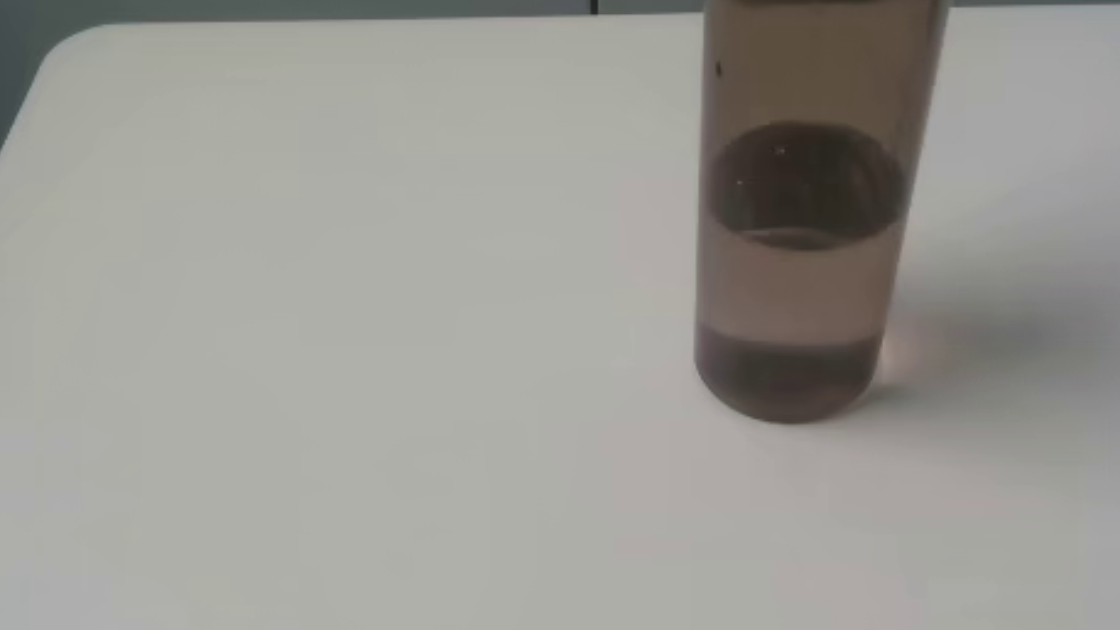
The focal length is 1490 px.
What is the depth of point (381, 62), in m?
0.638
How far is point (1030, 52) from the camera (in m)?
0.607
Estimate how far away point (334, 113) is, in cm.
61.6
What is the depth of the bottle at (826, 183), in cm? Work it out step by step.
Physical size ~ 5.8 cm
Endpoints: (703, 180), (911, 186)
Size in the image = sqrt((911 - 703)**2 + (186 - 180)**2) = 208 px
Depth = focal length * physical size / size in the image = 1490 * 5.8 / 208 = 41.5 cm
